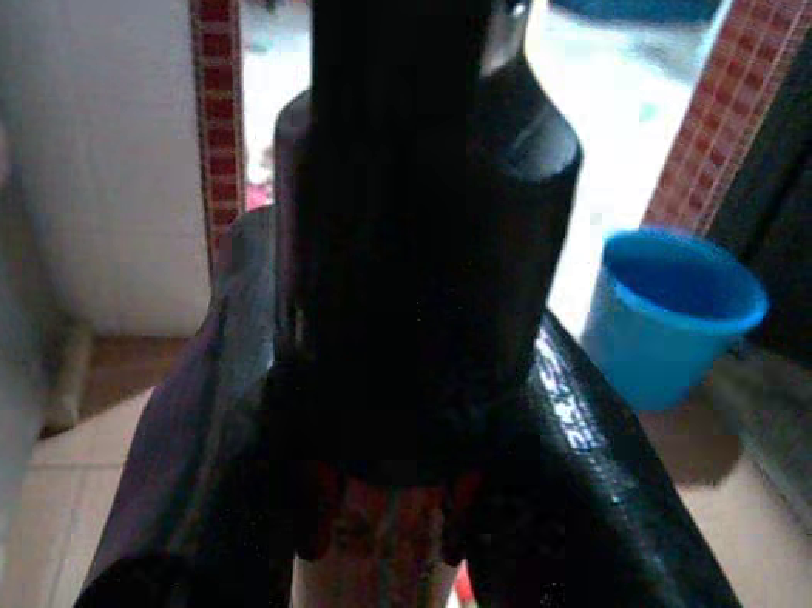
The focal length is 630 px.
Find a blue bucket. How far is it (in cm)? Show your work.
Pixel: (642, 338)
Endpoints: (604, 250), (713, 362)
Span in the image = √((713 − 604)² + (362 − 250)²) = 156 px
True span ≈ 24.1 cm
Depth = focal length × true span ÷ span in the image = 630 × 24.1 ÷ 156 = 97.3 cm
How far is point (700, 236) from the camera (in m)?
1.163
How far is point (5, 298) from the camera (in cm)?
83.9
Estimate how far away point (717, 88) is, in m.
1.128
